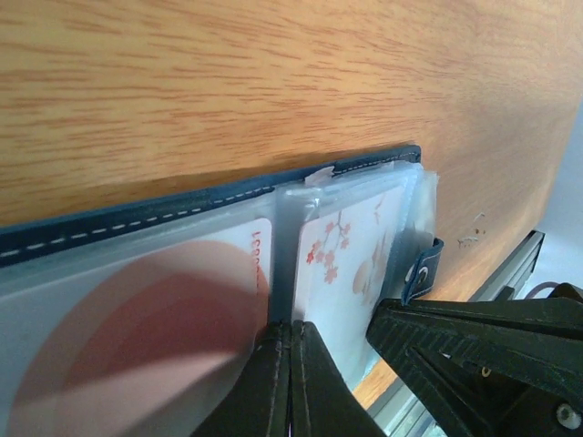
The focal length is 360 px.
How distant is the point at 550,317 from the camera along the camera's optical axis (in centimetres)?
13.0

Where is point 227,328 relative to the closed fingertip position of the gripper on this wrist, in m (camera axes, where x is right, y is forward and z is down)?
(-0.016, -0.007, -0.006)

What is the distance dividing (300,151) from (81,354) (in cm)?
6.6

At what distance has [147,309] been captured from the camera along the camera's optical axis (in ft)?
0.233

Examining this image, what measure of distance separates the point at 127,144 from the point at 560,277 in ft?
2.337

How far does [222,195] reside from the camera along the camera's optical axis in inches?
3.14

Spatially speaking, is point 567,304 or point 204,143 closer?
point 204,143

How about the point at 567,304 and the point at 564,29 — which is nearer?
the point at 567,304

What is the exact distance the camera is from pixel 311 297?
10.4cm

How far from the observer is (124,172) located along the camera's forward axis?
2.47 inches

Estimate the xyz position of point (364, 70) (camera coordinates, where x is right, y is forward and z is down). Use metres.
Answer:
(0.023, 0.105, -0.043)

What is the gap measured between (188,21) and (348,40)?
0.161 feet

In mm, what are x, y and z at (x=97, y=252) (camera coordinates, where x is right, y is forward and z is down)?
(-34, 63, 7)

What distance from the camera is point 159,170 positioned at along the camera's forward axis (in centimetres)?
6.8

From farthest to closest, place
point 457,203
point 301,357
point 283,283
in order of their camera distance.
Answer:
point 457,203
point 283,283
point 301,357

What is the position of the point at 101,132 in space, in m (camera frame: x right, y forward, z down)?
(-0.031, 0.058, -0.014)

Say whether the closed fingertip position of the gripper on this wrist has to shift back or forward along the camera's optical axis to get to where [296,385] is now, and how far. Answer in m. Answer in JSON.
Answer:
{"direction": "back", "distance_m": 0.028}

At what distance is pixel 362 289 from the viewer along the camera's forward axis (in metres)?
0.129

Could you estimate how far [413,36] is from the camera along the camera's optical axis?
0.392 ft

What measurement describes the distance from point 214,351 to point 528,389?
0.118m

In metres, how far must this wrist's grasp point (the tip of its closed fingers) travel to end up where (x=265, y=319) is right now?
0.009

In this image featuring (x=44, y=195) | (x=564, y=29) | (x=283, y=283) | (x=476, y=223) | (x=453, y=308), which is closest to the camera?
(x=44, y=195)

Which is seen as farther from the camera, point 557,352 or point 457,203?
point 457,203

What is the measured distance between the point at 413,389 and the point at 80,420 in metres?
0.113

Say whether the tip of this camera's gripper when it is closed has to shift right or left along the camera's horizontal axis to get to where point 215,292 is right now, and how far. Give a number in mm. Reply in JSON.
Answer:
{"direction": "left", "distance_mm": 18}

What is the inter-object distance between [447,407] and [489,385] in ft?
0.087

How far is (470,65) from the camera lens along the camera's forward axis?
6.41 inches
